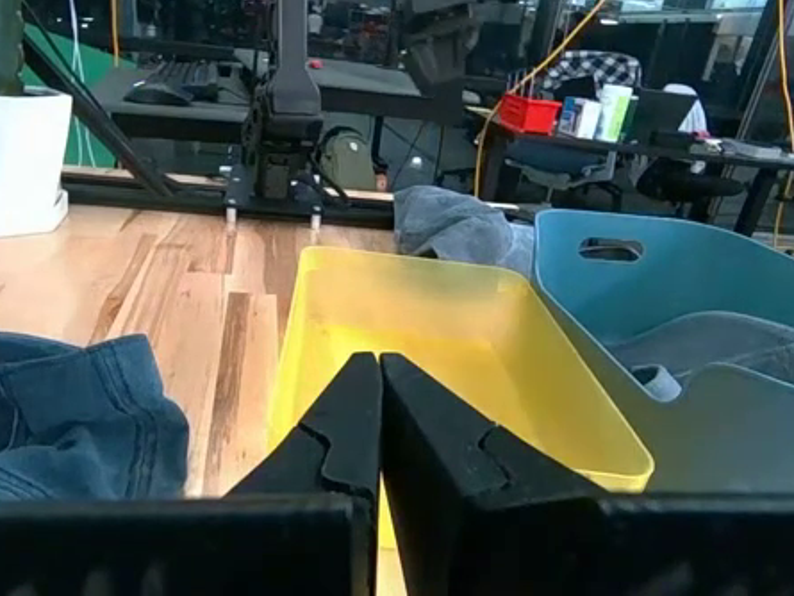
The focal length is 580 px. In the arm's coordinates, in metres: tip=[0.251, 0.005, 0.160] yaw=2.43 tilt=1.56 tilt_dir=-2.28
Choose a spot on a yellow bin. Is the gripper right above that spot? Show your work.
Yellow bin: pixel (445, 347)
Going straight down, the gripper lands: below the picture
Gap right in the picture ≈ 0.107 m
Gap up in the picture ≈ 0.344 m
Picture right, in the arm's axes = (cos(yaw), sin(yaw)) = (cos(2.43), sin(2.43)) = (-0.757, 0.653)
Picture up, in the arm's axes = (-sin(yaw), cos(yaw)) = (-0.653, -0.757)
Move = gap right × picture right + gap up × picture up = 0.107 × (-0.757, 0.653) + 0.344 × (-0.653, -0.757) = (-0.306, -0.191) m
Goal = tip + move = (0.251, 0.005) + (-0.306, -0.191) = (-0.055, -0.186) m
Length of the move = √((-0.306)² + (-0.191)²) = 0.361 m
Lined up (within 0.02 m)? 0.361 ≥ 0.02, so no
